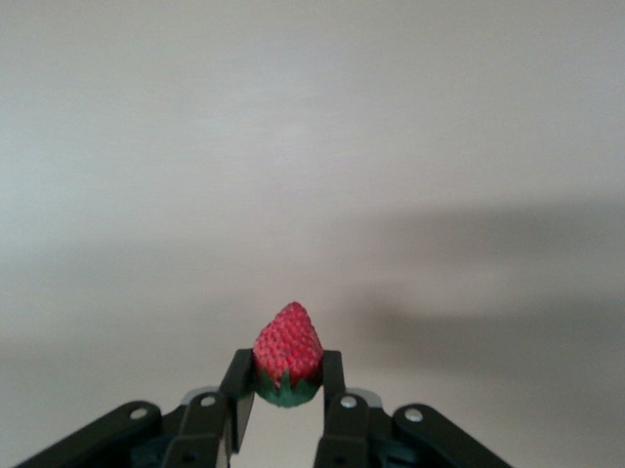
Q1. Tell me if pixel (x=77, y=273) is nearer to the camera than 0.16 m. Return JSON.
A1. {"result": false}

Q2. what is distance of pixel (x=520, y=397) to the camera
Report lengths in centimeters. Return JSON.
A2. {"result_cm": 23.0}

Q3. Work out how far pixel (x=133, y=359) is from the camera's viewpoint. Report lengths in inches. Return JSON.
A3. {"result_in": 11.3}

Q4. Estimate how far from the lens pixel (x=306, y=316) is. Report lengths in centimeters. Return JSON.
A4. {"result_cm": 16.0}

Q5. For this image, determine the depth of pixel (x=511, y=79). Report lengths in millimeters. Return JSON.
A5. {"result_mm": 202}

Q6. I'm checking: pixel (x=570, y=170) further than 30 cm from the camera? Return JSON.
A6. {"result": false}

